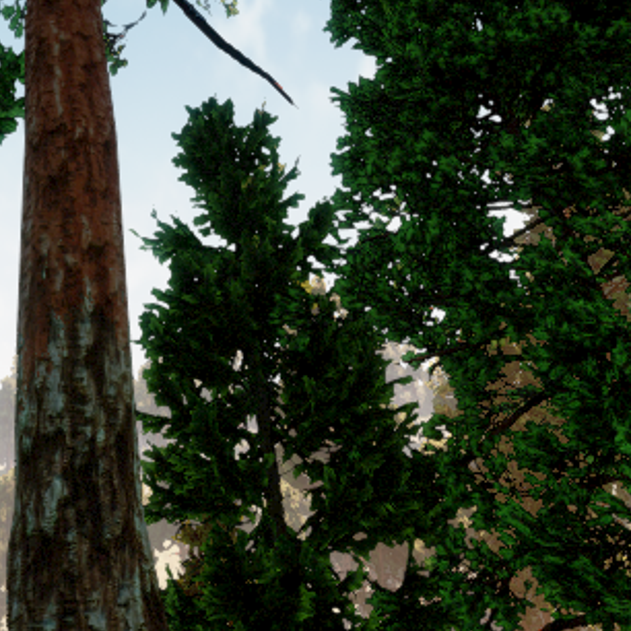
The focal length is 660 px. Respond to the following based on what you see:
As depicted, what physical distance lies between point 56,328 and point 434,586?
8673 mm

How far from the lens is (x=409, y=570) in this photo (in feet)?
41.7

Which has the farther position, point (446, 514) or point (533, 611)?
point (533, 611)

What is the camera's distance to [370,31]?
563 inches

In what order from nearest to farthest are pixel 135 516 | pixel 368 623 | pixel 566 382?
pixel 135 516 → pixel 368 623 → pixel 566 382

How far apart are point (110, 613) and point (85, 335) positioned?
7.50 feet

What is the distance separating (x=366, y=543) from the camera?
1268 centimetres

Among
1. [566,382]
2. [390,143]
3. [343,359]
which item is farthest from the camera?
[390,143]

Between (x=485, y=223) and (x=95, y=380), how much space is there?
31.7 ft

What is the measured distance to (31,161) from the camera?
7029 millimetres

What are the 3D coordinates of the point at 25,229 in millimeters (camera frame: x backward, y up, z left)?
(-6738, 907, 3160)

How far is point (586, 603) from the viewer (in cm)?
966

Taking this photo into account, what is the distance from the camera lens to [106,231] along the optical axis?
6822mm

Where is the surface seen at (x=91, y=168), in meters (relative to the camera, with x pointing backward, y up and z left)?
(-7.00, 1.65, 2.52)

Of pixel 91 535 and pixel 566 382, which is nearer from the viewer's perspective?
pixel 91 535

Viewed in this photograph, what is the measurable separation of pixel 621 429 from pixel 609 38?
7063 mm

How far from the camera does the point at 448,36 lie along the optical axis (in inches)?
529

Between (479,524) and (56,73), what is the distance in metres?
9.13

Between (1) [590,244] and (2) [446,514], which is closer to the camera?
(1) [590,244]

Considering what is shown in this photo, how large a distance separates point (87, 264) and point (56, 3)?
14.9 feet

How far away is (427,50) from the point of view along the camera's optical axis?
13778 mm

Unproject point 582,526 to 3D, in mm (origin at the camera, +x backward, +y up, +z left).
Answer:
(-10555, -2688, -3433)

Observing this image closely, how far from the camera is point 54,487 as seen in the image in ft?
17.7
